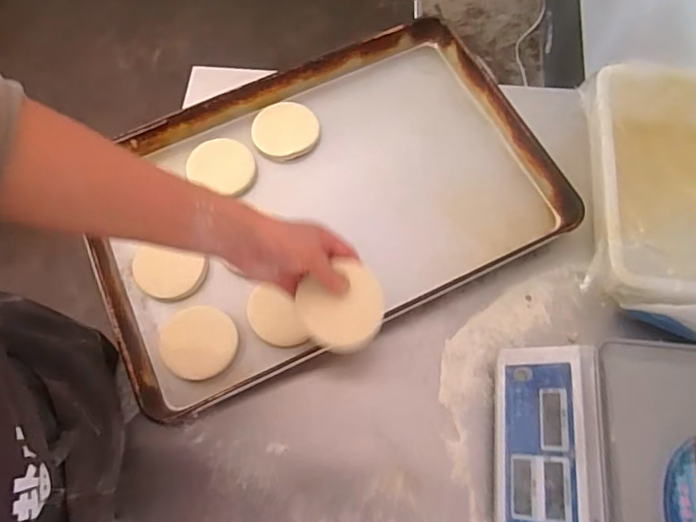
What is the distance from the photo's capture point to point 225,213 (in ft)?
1.668

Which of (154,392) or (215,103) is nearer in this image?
(154,392)

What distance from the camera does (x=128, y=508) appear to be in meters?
0.612

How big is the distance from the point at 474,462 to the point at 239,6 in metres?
1.763

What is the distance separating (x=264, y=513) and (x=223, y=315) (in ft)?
0.774

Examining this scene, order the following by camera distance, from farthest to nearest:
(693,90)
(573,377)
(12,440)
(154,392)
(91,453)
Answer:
(693,90) → (154,392) → (573,377) → (91,453) → (12,440)

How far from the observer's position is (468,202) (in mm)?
734

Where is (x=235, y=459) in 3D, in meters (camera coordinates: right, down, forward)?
(-0.132, 0.233, 0.620)

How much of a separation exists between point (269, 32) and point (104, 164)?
1585mm

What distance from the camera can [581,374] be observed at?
0.554m

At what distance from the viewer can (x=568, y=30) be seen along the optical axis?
1.977 meters

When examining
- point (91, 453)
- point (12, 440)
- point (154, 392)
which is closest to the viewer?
point (12, 440)

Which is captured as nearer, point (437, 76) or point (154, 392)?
point (154, 392)

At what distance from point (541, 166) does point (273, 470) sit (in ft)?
1.741

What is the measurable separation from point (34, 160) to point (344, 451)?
0.440 metres

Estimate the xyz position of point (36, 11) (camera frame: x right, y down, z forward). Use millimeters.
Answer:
(-1181, -946, 1999)

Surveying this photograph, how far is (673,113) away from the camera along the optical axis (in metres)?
0.707

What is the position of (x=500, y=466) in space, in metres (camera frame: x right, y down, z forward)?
(0.169, 0.227, 0.583)

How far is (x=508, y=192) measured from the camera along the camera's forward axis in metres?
0.729

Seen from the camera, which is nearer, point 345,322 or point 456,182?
point 345,322

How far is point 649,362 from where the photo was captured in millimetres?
534

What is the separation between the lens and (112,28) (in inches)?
75.54

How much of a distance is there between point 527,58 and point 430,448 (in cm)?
168.0
